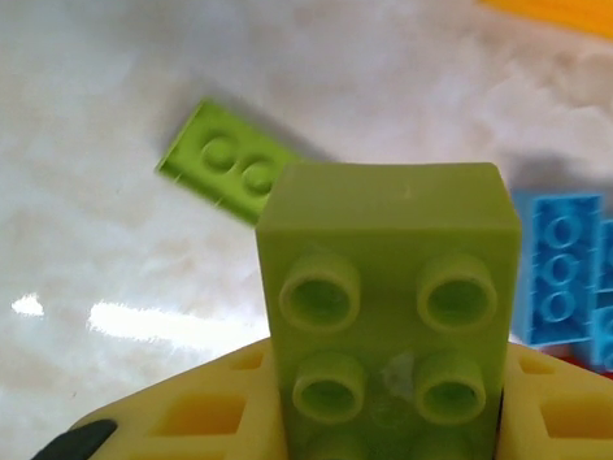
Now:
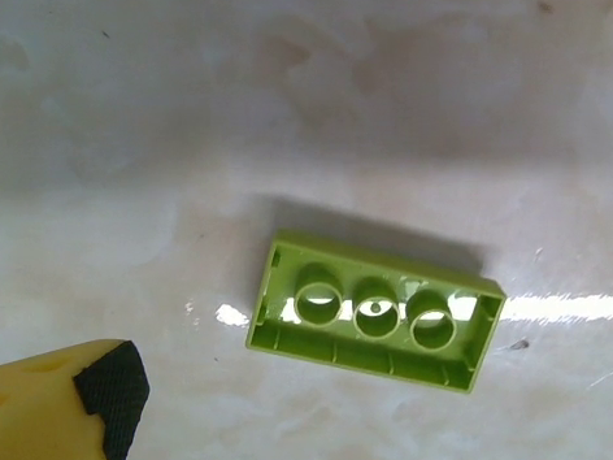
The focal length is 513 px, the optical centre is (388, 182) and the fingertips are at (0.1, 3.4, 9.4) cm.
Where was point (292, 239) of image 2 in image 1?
[212, 109]
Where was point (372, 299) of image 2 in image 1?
[258, 170]
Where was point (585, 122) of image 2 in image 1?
[436, 101]
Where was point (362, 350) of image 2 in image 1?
[241, 210]
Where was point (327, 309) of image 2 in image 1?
[222, 167]
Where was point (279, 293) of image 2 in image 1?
[190, 144]
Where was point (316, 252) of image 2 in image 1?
[226, 124]
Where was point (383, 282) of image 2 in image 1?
[270, 162]
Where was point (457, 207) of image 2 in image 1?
[340, 130]
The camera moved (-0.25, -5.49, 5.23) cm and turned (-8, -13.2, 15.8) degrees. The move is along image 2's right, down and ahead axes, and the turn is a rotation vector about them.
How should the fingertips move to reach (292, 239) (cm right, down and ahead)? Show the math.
Same point in image 1: (212, 109)
Lens distortion: small
With the camera's turn undone = (212, 109) rotated by (8, 13.2, -15.8) degrees = (311, 75)
Shift in y = 75 - 239 = -164 px
Pixels from centre = 75 - 182 = -107 px
Depth = (focal length · move down - pixels from centre · move ahead) / shift = (513 · (-5.49) - (-107) · 5.23) / (-164) = (-2816.37 - (-559.61)) / (-164) = -2256.76 / (-164) = 13.8 cm
Right of the camera = (x - centre x) · depth / focal length = (292 - 388) · 13.8 / 513 = -2.6 cm
Down from the camera = (y - centre y) · depth / focal length = (239 - 182) · 13.8 / 513 = 1.5 cm
From the fingertips = (right, down, depth) - fingertips = (-2.6, 1.5, 13.8) - (0.1, 3.4, 9.4) = (-2.7, -1.9, 4.4) cm
Between the fingers? no
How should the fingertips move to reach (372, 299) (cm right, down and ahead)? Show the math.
Same point in image 1: (258, 170)
Lens distortion: small
With the camera's turn undone = (258, 170) rotated by (8, 13.2, -15.8) degrees = (369, 119)
Shift in y = 119 - 299 = -180 px
Pixels from centre = 119 - 182 = -63 px
Depth = (focal length · move down - pixels from centre · move ahead) / shift = (513 · (-5.49) - (-63) · 5.23) / (-180) = (-2816.37 - (-329.49)) / (-180) = -2486.88 / (-180) = 13.8 cm
Right of the camera = (x - centre x) · depth / focal length = (372 - 388) · 13.8 / 513 = -0.4 cm
Down from the camera = (y - centre y) · depth / focal length = (299 - 182) · 13.8 / 513 = 3.1 cm
From the fingertips = (right, down, depth) - fingertips = (-0.4, 3.1, 13.8) - (0.1, 3.4, 9.4) = (-0.5, -0.3, 4.4) cm
Between the fingers? no
